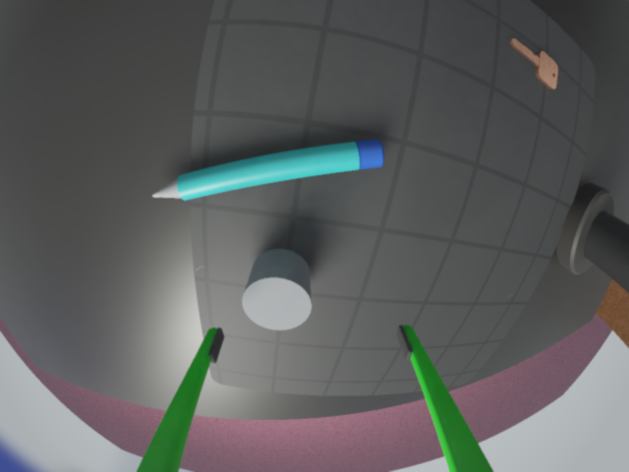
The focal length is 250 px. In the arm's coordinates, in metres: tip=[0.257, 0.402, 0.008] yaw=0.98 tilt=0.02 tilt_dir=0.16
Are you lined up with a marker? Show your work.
Marker: pixel (276, 168)
Spot straight below the gripper: (309, 312)
Offset right in the picture ~ -0.014 m
Offset up in the picture ~ 0.071 m
Picture right, in the arm's axes = (cos(yaw), sin(yaw)) = (cos(0.98), sin(0.98)) = (0.557, 0.830)
Picture up, in the arm's axes = (-sin(yaw), cos(yaw)) = (-0.830, 0.557)
Move = offset right * picture right + offset up * picture up = -0.014 * (0.557, 0.830) + 0.071 * (-0.830, 0.557) = (-0.067, 0.028) m
Goal = tip + move = (0.257, 0.402) + (-0.067, 0.028) = (0.190, 0.430) m
Distance to move = sqrt((-0.067)**2 + 0.028**2) = 0.073 m
Lined up (within 0.02 m)? 0.073 >= 0.02, so no
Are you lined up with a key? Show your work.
Key: pixel (540, 65)
Spot straight below the gripper: (309, 312)
Offset right in the picture ~ 0.156 m
Offset up in the picture ~ 0.154 m
Picture right, in the arm's axes = (cos(yaw), sin(yaw)) = (cos(0.98), sin(0.98)) = (0.557, 0.830)
Picture up, in the arm's axes = (-sin(yaw), cos(yaw)) = (-0.830, 0.557)
Move = offset right * picture right + offset up * picture up = 0.156 * (0.557, 0.830) + 0.154 * (-0.830, 0.557) = (-0.041, 0.215) m
Goal = tip + move = (0.257, 0.402) + (-0.041, 0.215) = (0.216, 0.617) m
Distance to move = sqrt((-0.041)**2 + 0.215**2) = 0.219 m
Lined up (within 0.02 m)? 0.219 >= 0.02, so no
